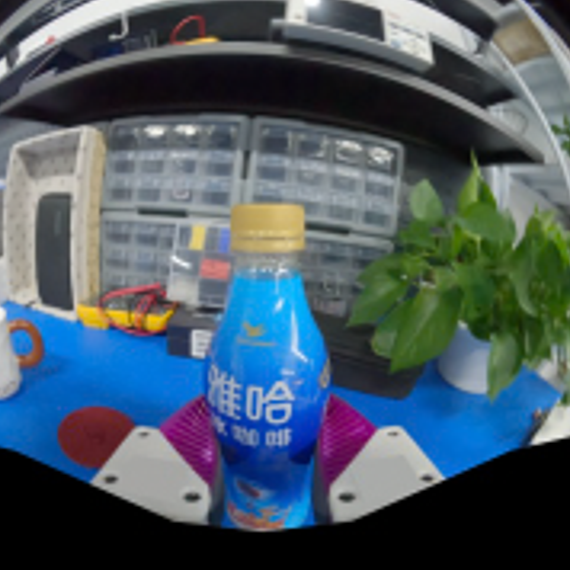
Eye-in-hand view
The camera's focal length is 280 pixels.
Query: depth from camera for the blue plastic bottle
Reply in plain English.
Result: Roughly 8.9 cm from the viewpoint.
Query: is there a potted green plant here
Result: yes
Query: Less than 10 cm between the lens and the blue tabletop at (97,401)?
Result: no
